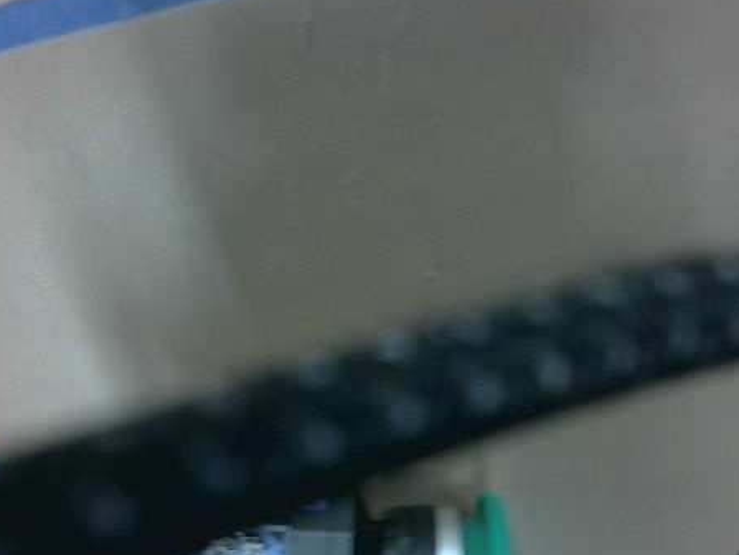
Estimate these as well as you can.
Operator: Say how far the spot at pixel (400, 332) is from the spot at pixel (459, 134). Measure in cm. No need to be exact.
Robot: Close to 5 cm.
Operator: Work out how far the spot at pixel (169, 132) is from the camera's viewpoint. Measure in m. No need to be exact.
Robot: Roughly 0.19 m from the viewpoint.
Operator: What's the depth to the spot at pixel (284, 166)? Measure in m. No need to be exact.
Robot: The spot at pixel (284, 166) sits about 0.19 m away.
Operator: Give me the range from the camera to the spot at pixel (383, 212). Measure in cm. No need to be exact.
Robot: The depth is 19 cm.
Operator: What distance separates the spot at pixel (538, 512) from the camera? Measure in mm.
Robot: Somewhere near 212 mm.
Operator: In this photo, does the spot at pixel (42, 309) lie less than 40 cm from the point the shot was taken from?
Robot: Yes.
